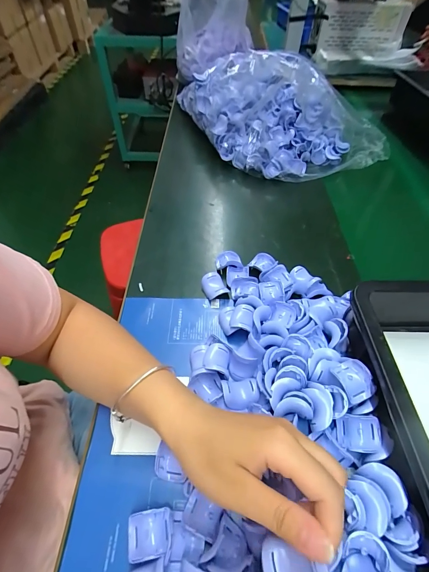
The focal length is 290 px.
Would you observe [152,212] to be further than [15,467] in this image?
Yes

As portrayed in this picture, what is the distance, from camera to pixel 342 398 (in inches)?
10.92

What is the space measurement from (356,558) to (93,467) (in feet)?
0.773

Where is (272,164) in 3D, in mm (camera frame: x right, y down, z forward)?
(113, -235, 568)

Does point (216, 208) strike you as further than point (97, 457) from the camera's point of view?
Yes

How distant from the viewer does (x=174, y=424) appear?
0.217 meters

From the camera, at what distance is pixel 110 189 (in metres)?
1.801

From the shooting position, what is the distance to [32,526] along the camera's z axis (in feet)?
0.958

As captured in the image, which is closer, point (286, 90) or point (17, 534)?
point (17, 534)

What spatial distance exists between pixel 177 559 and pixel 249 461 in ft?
0.426

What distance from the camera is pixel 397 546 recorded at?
0.220m

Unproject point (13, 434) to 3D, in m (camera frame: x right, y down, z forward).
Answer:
(-0.147, 0.108, 0.213)

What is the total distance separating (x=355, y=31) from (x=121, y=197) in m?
1.305

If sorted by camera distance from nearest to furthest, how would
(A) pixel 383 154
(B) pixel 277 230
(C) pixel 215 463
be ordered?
(C) pixel 215 463, (B) pixel 277 230, (A) pixel 383 154

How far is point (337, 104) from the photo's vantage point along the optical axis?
0.589 meters

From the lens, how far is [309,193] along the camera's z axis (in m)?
0.555

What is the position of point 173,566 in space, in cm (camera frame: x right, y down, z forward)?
(-3.3, 22.2, 23.1)

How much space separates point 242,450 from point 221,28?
90.3cm

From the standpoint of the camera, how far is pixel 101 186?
1.840 metres

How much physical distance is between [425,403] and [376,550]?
172 millimetres

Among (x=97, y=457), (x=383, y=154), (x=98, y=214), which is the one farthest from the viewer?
(x=98, y=214)

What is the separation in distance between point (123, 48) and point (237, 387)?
1.905m

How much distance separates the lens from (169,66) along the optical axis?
1.522 meters
